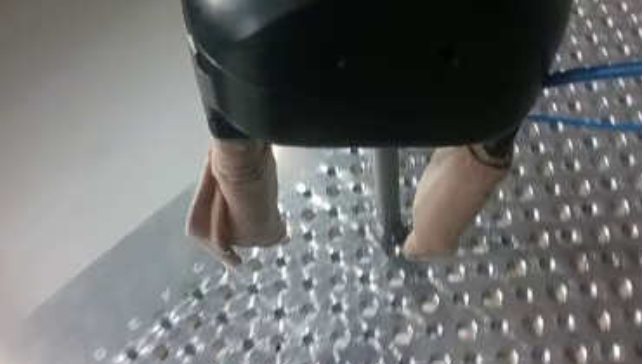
Query: Compare the depth of pixel (632, 13) and the thin post at (387, 189). Which is farther?
Result: Pixel (632, 13).
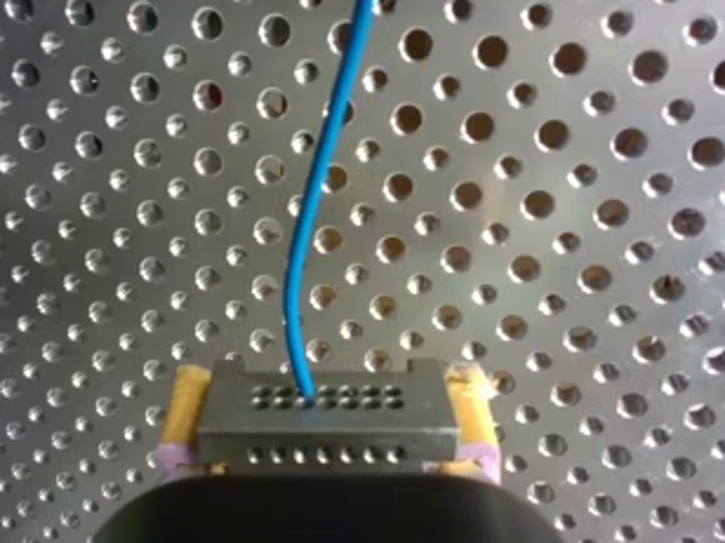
Query: Compare the depth of pixel (27, 358) and the perforated worktop at (584, 224). Which is farther?
Result: Pixel (27, 358).
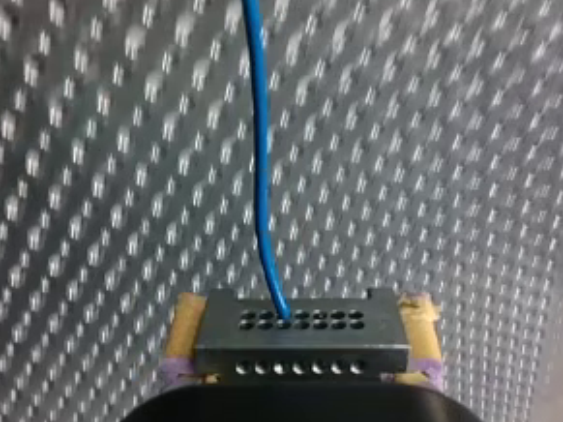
Query: Compare the depth of pixel (531, 229) and pixel (320, 43). Which is farther?
Result: Pixel (531, 229).
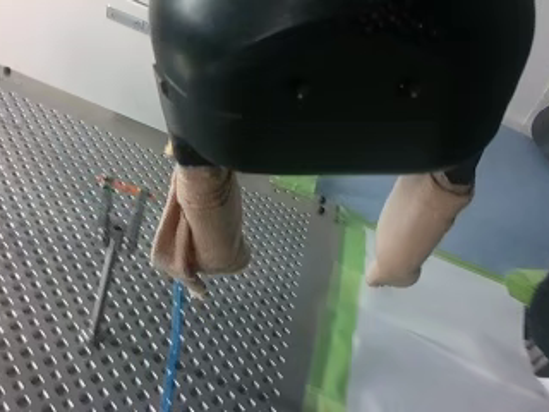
Query: Compare the depth of pixel (376, 308) and the orange-clip post at (105, 275). Which is farther?
Result: Pixel (376, 308).
